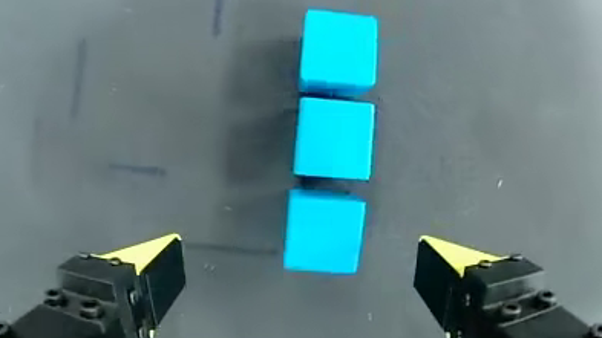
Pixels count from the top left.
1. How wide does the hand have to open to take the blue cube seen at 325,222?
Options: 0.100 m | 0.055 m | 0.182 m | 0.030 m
0.030 m
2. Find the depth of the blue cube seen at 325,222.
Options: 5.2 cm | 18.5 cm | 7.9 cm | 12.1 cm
12.1 cm
